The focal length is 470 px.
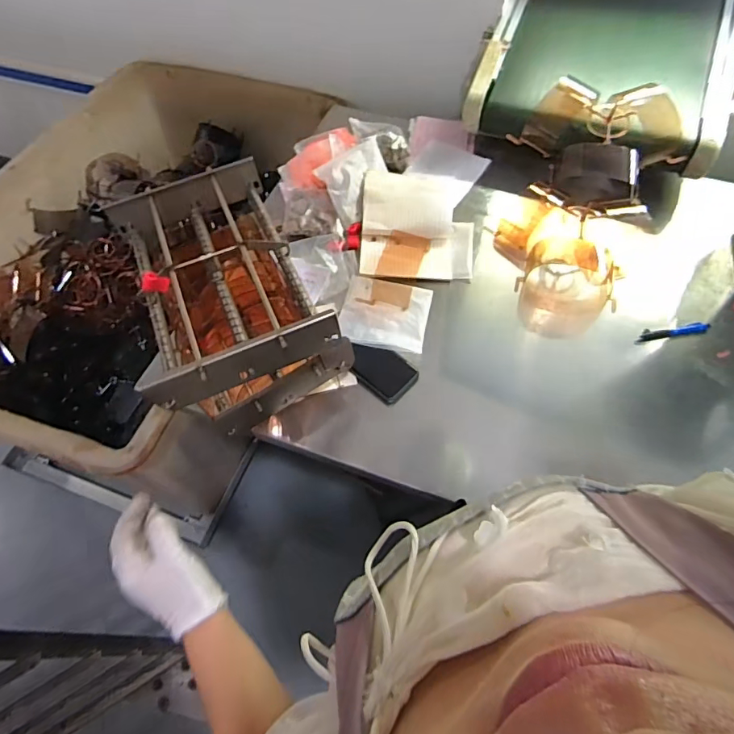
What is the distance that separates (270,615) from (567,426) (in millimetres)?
988

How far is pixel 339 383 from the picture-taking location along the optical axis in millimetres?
742

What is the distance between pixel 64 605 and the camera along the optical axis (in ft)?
5.151

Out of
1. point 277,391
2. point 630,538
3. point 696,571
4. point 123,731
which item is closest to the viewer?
point 696,571

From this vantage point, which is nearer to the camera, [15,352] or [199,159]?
[15,352]

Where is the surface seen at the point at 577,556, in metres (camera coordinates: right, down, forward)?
(0.121, 0.109, 0.270)

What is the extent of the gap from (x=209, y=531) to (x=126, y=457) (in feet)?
1.926

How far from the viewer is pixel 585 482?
326 mm

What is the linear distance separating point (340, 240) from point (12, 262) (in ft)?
2.894

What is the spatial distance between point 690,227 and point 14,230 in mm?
1626

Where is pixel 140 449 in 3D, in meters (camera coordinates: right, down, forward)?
(-0.406, 0.148, 0.840)

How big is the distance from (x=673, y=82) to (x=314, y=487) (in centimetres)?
137.9

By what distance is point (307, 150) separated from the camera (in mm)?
994

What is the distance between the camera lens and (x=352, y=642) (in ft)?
0.997

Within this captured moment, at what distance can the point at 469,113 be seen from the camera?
100.3 cm

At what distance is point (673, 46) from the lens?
1.016 m

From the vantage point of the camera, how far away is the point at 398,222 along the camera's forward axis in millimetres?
914

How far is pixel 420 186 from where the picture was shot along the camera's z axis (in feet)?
3.092

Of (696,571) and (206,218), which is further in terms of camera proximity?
(206,218)

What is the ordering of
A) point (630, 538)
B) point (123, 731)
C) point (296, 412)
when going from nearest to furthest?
1. point (630, 538)
2. point (296, 412)
3. point (123, 731)

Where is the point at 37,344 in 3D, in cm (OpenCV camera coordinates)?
(-83.1, -5.6, 118.2)

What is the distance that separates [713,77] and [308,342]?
3.428 ft

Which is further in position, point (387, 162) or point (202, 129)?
point (202, 129)
